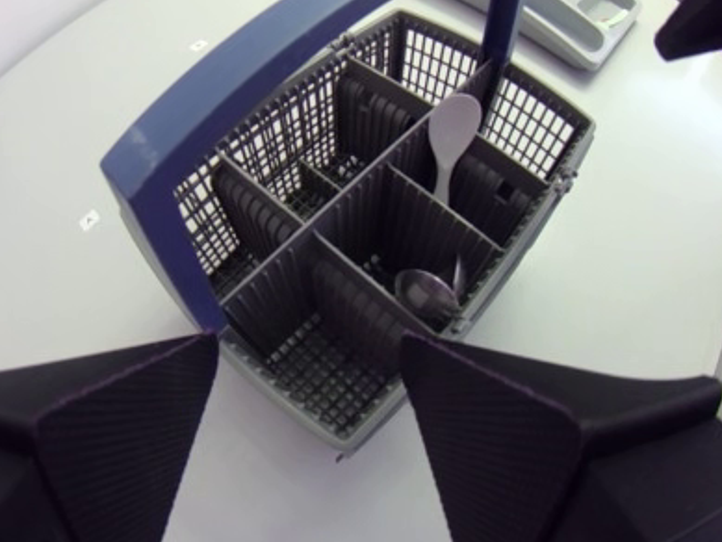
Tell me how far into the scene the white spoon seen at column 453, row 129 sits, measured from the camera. 20.4 centimetres
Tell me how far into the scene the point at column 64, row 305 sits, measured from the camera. 27.3 centimetres
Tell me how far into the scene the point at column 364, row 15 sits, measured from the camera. 9.4 centimetres
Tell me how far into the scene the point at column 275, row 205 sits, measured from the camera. 19.0 centimetres
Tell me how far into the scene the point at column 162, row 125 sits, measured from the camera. 7.9 centimetres
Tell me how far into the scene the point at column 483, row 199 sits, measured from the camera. 23.0 centimetres
